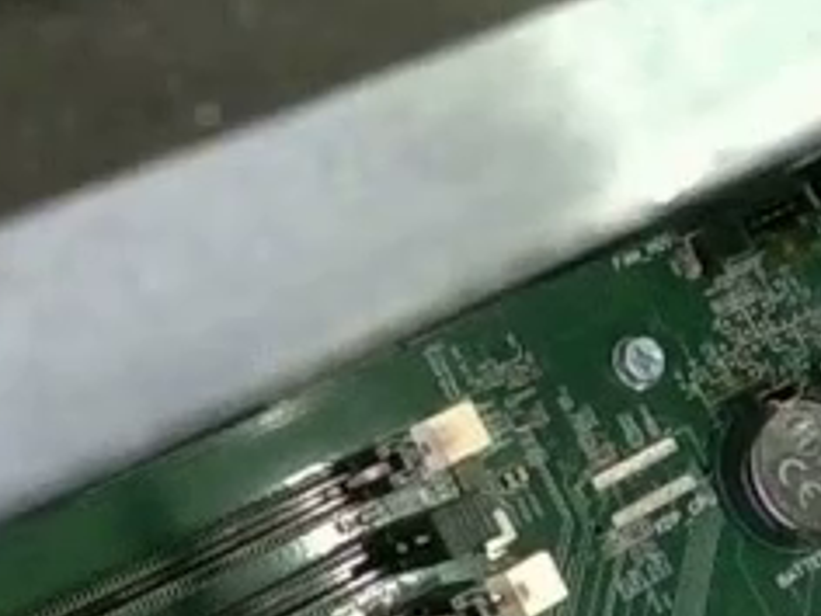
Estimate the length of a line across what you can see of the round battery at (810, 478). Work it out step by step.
Actual size ≈ 2.0 cm
Edge pixels: (810, 398), (810, 541)
Size in pixels = 541 - 398 = 143 px
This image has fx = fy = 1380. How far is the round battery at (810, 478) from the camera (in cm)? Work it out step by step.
Distance = focal length × actual size / size in pixels = 1380 × 2.0 / 143 = 19.3 cm
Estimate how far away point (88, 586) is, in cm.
17.0
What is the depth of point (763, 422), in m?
0.195
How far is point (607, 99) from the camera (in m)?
0.031
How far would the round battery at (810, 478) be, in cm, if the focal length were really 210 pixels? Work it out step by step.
Distance = focal length × actual size / size in pixels = 210 × 2.0 / 143 = 2.9 cm
